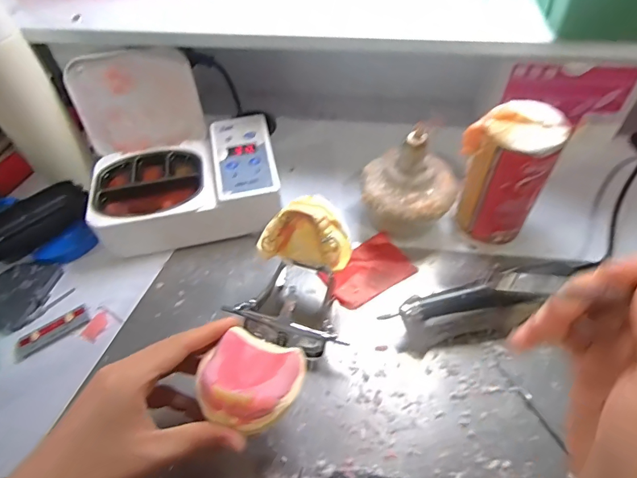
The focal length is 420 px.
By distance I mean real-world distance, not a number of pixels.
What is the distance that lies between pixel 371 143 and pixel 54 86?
0.364 meters

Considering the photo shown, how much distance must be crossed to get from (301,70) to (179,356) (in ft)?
1.387

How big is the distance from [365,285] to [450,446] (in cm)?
15.2

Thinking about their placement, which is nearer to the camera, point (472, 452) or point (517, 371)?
point (472, 452)

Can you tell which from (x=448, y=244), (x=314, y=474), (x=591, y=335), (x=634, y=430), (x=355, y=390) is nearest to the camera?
(x=634, y=430)

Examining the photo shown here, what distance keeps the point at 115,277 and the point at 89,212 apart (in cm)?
6.8

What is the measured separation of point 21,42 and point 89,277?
0.232m

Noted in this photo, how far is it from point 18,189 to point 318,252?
0.398m

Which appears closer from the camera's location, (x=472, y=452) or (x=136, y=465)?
(x=136, y=465)

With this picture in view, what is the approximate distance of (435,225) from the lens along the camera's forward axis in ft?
1.469

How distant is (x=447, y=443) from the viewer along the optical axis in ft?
1.045

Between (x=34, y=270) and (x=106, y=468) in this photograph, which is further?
(x=34, y=270)

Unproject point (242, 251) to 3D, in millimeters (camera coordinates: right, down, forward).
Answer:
(-79, 13, 443)

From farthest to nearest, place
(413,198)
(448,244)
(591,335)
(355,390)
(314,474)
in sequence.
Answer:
(448,244), (413,198), (355,390), (314,474), (591,335)

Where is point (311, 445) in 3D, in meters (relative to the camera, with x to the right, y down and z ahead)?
(-0.005, 0.156, 0.321)

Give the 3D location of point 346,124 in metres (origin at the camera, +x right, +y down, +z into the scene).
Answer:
(0.037, -0.153, 0.570)

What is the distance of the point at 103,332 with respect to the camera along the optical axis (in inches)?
15.21

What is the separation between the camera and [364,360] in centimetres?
36.2

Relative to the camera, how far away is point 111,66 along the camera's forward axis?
0.432 m

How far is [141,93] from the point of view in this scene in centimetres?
45.2

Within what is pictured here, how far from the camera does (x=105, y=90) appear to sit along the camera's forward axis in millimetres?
447

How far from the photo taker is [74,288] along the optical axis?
41.9 centimetres

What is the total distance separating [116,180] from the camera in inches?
17.86
